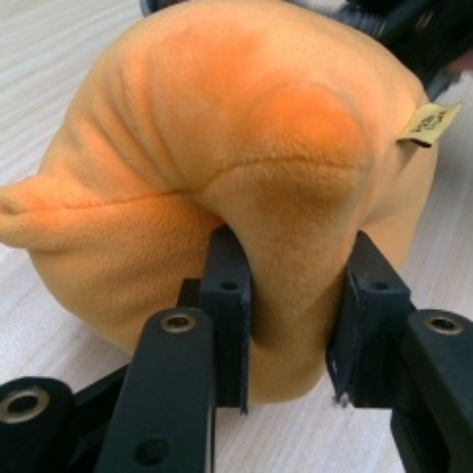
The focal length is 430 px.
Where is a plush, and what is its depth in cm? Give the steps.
Position in the image: (243, 103)
Endpoints: (88, 79), (344, 265)
Span in pixels = √((344 − 88)² + (265 − 79)²) = 316 px
Real span ≈ 6.9 cm
Distance from the camera = focal length × real span ÷ span in pixels = 430 × 6.9 ÷ 316 = 9.4 cm
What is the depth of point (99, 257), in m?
0.096
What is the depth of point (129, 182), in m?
0.094
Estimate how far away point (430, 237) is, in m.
0.226
